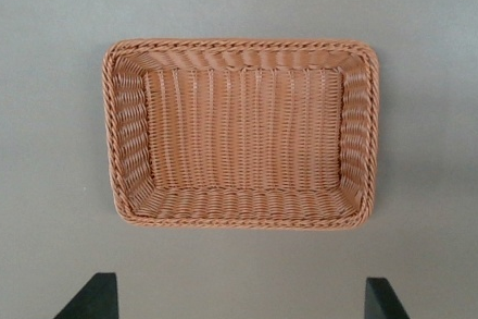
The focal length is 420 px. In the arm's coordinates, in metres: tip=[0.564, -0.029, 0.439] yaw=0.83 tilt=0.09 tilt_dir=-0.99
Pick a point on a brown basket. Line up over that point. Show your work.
Brown basket: pixel (129, 136)
Where the gripper would land: (268, 131)
Gap right in the picture ~ -0.186 m
Gap up in the picture ~ 0.001 m
Picture right, in the arm's axes = (cos(yaw), sin(yaw)) = (cos(0.83), sin(0.83)) = (0.675, 0.738)
Picture up, in the arm's axes = (-sin(yaw), cos(yaw)) = (-0.738, 0.675)
Move = gap right * picture right + gap up * picture up = -0.186 * (0.675, 0.738) + 0.001 * (-0.738, 0.675) = (-0.126, -0.137) m
Target = tip + move = (0.564, -0.029) + (-0.126, -0.137) = (0.438, -0.166) m
Length of the move = sqrt((-0.126)**2 + (-0.137)**2) = 0.186 m
Lined up before the move (within 0.02 m)? 0.186 >= 0.02, so no
